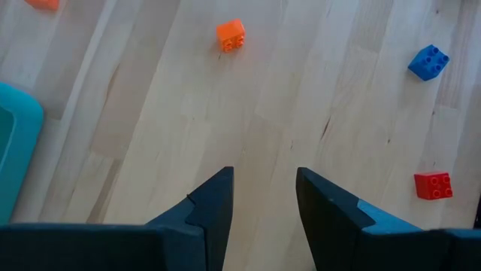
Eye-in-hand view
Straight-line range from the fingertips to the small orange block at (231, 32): 253 millimetres.
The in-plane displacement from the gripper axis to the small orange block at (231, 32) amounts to 26 millimetres to the left and 76 millimetres up.
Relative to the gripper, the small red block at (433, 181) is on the right.
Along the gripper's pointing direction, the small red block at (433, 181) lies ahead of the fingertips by 178 millimetres.
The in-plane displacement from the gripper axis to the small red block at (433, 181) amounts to 236 millimetres to the right and 104 millimetres down.
